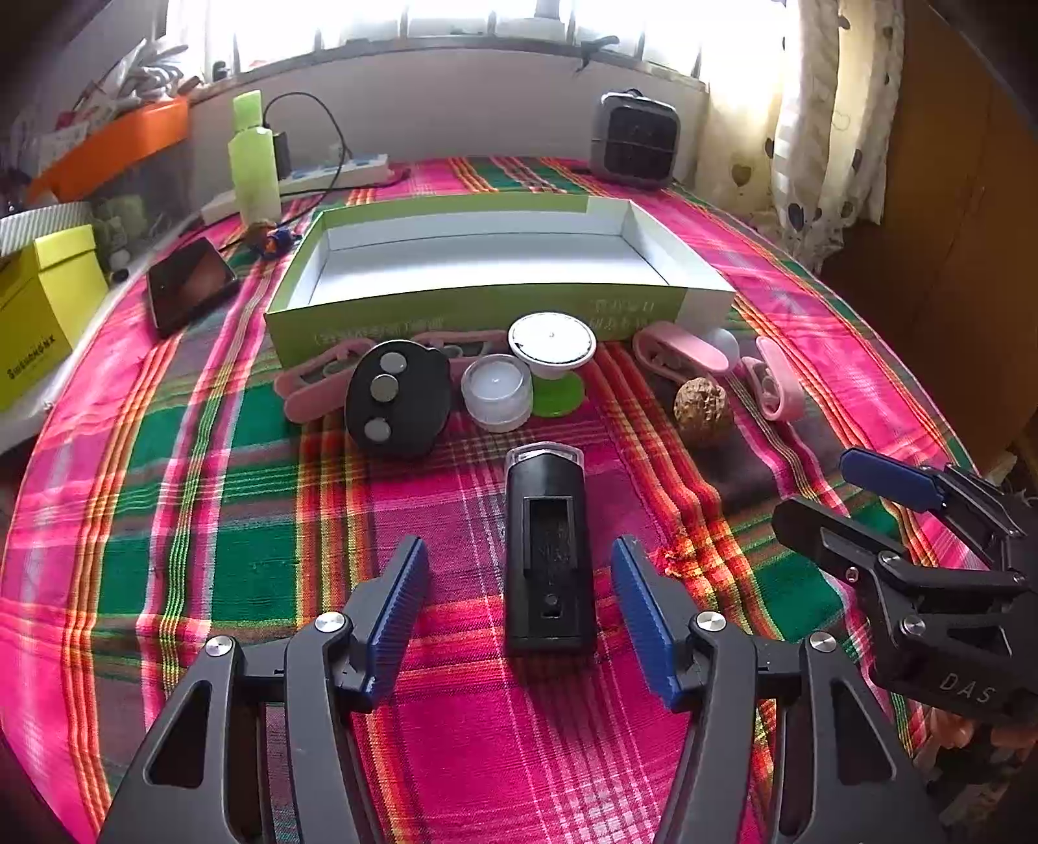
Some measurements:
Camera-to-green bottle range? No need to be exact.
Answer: ~252 millimetres.
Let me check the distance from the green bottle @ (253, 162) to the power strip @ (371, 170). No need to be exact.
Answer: ~156 millimetres.
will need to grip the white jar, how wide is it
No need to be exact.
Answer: ~27 millimetres.
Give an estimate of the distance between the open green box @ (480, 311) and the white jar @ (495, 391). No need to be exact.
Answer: ~45 millimetres.
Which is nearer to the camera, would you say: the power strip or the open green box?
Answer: The open green box.
